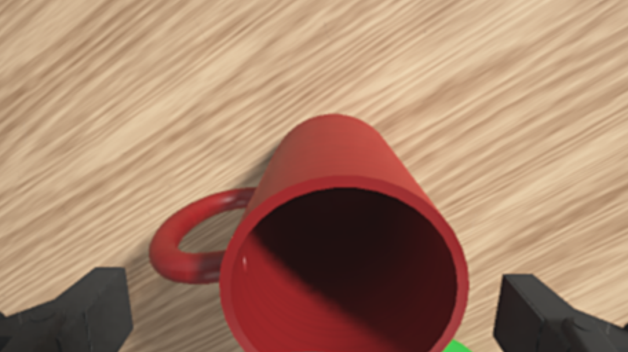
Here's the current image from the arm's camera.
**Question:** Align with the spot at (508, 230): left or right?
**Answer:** right

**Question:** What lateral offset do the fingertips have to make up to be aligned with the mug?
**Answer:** 0.008 m right

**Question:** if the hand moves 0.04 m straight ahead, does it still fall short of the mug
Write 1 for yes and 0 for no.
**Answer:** 1

